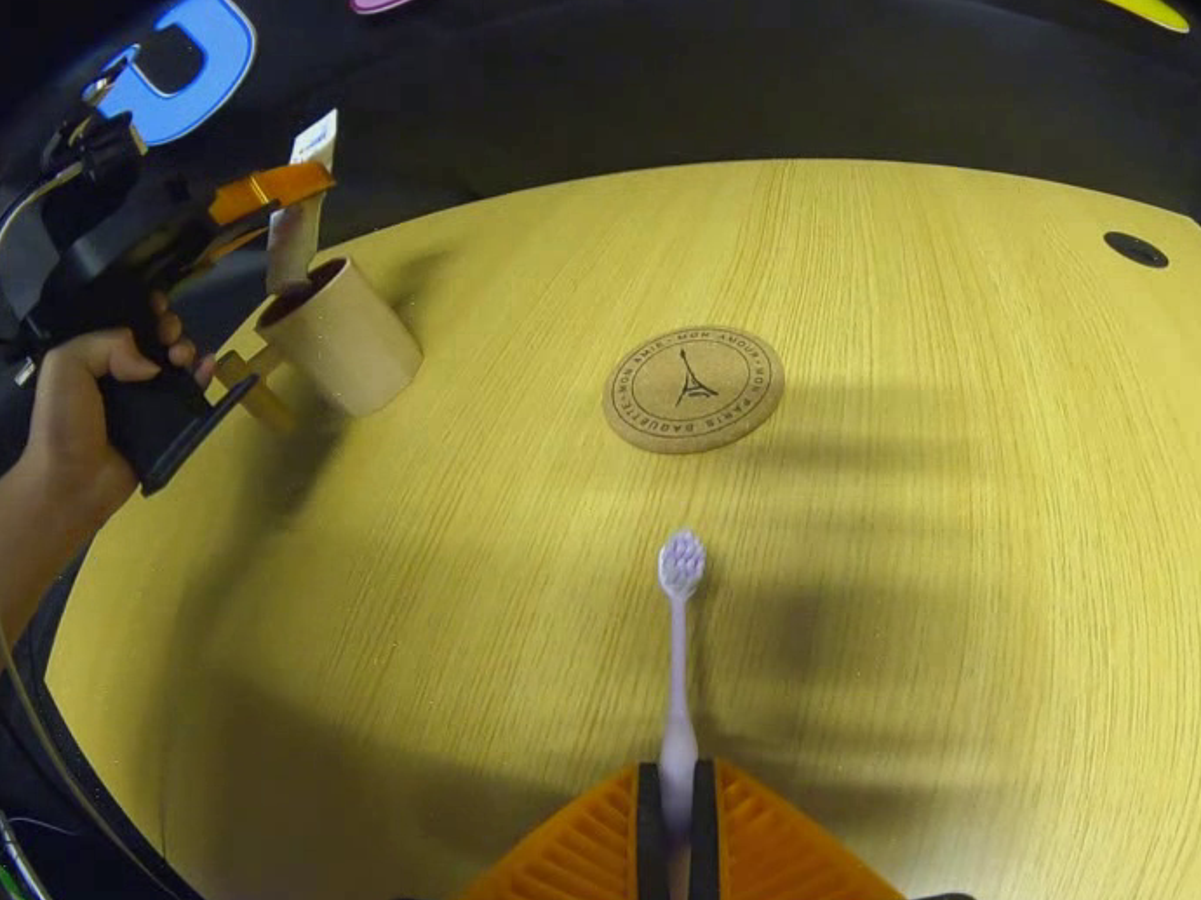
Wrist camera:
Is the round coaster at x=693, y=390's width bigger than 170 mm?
Nope
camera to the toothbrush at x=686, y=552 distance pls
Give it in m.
0.206 m
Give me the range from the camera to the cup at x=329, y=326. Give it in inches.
10.9 in
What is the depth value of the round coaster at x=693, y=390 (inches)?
10.6 in
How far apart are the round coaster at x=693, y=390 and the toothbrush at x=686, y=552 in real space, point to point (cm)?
10.9 cm
